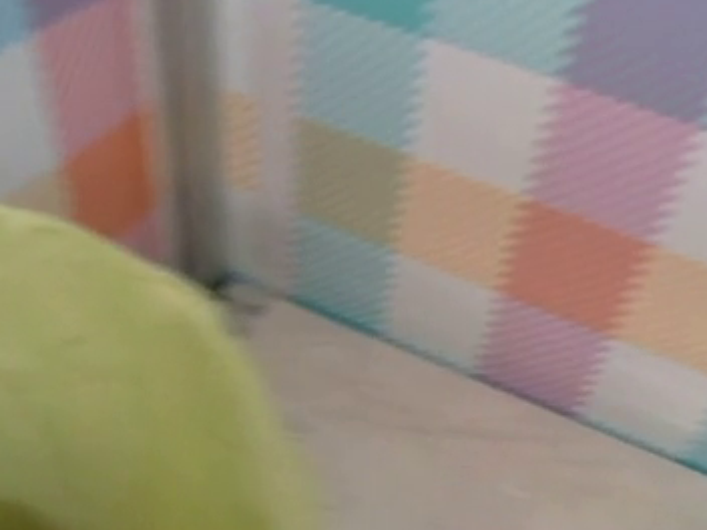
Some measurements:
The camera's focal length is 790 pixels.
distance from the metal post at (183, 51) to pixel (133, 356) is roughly 331 millimeters
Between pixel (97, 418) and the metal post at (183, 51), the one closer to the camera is pixel (97, 418).
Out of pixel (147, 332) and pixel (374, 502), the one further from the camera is pixel (374, 502).
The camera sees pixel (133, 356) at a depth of 282 millimeters.
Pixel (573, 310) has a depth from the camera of 558 millimeters.
